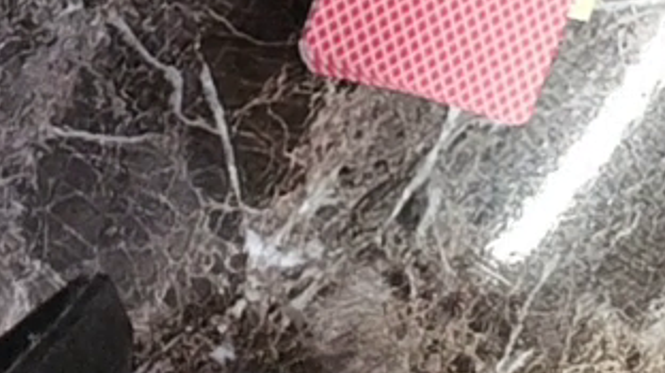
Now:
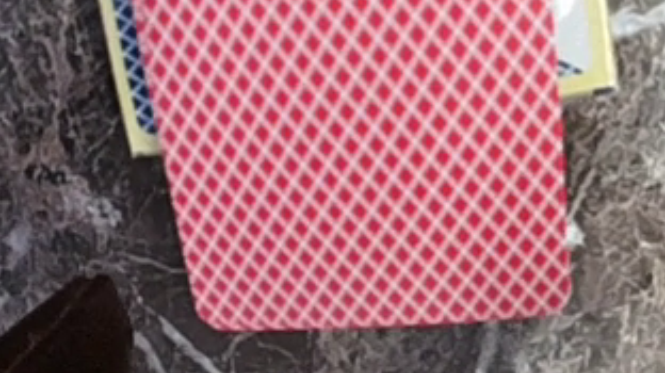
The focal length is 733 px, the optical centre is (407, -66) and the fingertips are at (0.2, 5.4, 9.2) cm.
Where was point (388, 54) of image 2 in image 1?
out of view
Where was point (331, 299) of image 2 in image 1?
[401, 72]
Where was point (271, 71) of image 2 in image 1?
out of view
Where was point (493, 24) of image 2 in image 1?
out of view
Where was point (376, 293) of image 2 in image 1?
[429, 79]
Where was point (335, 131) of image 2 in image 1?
out of view
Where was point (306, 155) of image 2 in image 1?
out of view
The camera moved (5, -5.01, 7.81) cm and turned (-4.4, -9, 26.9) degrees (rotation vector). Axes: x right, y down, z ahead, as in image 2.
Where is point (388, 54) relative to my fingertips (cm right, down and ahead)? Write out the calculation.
In image 1: out of view, so can't triangulate
Depth by eye ≈ 10.6 cm
Right of the camera = (x − centre x) × depth ÷ focal length = (388 − 407) × 10.6 ÷ 733 = -0.3 cm
Down from the camera = (y − centre y) × depth ÷ focal length = (54 − (-66)) × 10.6 ÷ 733 = 1.7 cm
Offset = (right, down, depth) − fingertips = (-0.3, 1.7, 10.6) − (0.2, 5.4, 9.2) = (-0.5, -3.7, 1.4) cm
Between the fingers? no
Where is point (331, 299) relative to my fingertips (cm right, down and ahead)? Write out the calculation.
In image 1: (401, 72)
Lens distortion: too large to triangulate
Depth by eye ≈ 10.9 cm
Right of the camera ≈ -1.2 cm
Down from the camera ≈ 5.9 cm
Offset = (right, down, depth) − fingertips = (-1.2, 5.9, 10.9) − (0.2, 5.4, 9.2) = (-1.4, 0.5, 1.7) cm
Between the fingers? maybe
